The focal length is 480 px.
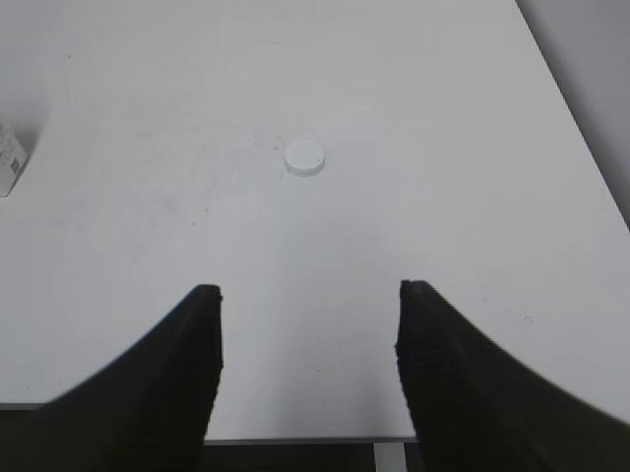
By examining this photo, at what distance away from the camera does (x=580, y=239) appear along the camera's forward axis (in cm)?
42.6

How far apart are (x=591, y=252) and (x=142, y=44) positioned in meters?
0.51

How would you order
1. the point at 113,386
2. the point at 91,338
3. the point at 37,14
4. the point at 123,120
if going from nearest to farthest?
the point at 113,386
the point at 91,338
the point at 123,120
the point at 37,14

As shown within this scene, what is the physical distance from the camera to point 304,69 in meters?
0.55

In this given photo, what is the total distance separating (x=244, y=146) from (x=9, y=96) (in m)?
0.25

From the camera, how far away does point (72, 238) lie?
40.2 cm

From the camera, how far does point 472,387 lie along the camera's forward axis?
76mm

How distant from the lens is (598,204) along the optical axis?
0.45 metres

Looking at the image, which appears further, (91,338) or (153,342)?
(91,338)

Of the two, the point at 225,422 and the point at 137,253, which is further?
the point at 137,253

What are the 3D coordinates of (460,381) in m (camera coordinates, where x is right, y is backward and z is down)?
(0.024, -0.082, 0.027)

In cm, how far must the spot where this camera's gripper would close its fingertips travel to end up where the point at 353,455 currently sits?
24.1

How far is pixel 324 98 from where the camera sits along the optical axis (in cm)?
52.1

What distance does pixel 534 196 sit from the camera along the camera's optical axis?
0.45 m

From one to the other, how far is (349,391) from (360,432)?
0.03 metres

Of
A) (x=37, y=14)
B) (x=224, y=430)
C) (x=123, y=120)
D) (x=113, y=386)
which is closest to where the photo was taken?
(x=113, y=386)

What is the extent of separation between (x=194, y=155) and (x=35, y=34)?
276 mm

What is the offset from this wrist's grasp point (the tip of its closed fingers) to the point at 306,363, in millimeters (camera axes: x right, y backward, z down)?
(-6, -227, 79)

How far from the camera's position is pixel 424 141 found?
48.9 centimetres

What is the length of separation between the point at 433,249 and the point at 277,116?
212 mm

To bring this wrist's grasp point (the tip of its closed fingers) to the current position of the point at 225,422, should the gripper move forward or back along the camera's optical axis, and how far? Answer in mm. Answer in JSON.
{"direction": "forward", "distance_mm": 202}

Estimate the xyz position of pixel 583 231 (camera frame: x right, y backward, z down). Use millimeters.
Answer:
(235, -431, 12)

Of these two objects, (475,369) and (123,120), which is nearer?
(475,369)

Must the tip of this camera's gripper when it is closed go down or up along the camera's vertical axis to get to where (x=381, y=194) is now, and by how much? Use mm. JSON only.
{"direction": "up", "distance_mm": 48}

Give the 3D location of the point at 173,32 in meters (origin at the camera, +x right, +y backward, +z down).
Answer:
(-0.170, -0.578, -0.220)

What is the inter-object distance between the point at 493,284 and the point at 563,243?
0.08m

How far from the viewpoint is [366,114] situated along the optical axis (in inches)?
20.04
